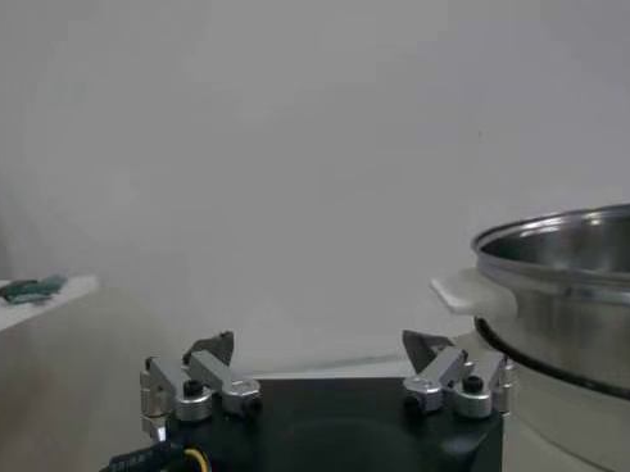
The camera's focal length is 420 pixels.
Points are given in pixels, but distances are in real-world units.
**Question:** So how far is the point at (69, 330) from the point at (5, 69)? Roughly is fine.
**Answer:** 446 millimeters

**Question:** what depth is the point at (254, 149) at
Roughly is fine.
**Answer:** 648 millimeters

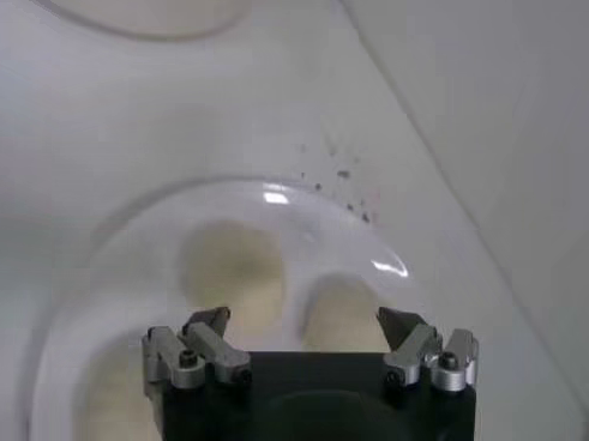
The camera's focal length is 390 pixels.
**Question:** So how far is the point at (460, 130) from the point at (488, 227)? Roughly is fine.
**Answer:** 125 millimeters

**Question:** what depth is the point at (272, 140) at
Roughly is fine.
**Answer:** 399 millimeters

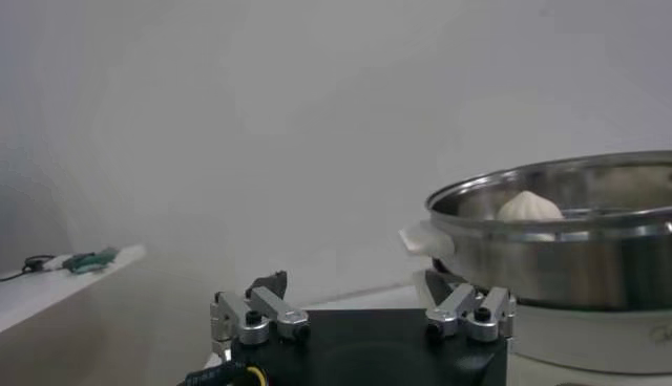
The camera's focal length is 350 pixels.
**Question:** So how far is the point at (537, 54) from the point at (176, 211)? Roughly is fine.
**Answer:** 769 millimeters

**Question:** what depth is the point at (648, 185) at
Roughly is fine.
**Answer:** 416 millimeters

